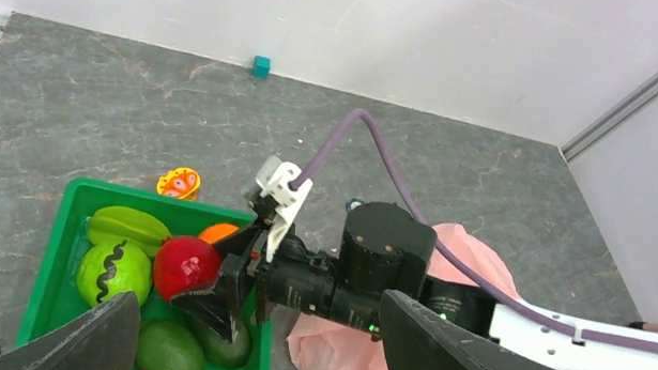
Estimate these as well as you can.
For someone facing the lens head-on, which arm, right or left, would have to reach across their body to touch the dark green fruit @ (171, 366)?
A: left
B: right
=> A: left
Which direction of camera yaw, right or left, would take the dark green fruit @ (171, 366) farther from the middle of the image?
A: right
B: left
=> A: right
